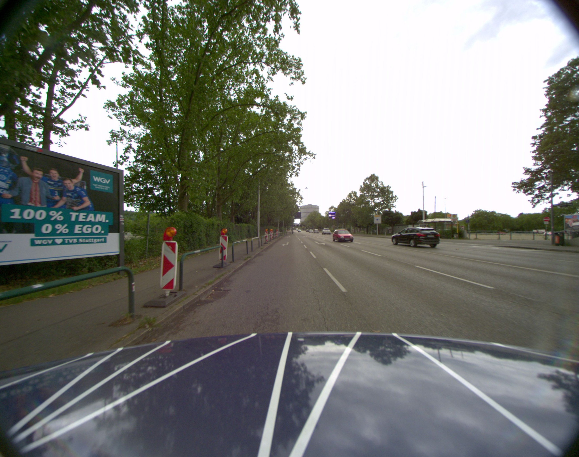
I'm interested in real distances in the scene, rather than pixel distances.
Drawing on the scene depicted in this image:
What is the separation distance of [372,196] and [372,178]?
5436mm

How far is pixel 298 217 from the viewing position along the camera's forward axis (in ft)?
235

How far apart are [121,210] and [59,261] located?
2.08 metres

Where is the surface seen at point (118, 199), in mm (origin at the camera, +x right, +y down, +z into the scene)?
(-5474, -985, 6473)

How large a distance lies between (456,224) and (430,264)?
101 feet

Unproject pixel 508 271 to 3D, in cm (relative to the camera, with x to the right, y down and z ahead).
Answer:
(760, 142, 710)

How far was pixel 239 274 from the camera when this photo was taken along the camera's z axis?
795 cm

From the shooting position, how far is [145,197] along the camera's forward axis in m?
26.0

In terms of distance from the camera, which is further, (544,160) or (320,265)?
(544,160)

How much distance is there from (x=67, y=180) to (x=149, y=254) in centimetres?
468

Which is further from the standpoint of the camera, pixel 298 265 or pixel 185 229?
pixel 185 229

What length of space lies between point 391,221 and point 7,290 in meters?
46.4

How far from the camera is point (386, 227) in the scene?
171ft

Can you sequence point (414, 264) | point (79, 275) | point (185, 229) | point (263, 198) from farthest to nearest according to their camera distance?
point (263, 198) → point (185, 229) → point (414, 264) → point (79, 275)

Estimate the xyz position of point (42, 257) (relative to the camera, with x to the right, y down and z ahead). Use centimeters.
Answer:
(-595, 64, 488)

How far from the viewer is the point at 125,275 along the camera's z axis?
22.9 ft

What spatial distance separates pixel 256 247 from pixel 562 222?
117275mm

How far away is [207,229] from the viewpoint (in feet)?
51.0

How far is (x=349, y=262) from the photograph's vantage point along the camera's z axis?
31.4 ft

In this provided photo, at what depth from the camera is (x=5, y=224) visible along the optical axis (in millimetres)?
4374

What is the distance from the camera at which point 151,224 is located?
9193mm

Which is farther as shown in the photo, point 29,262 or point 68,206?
point 68,206

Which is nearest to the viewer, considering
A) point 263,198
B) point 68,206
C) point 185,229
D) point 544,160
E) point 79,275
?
point 68,206
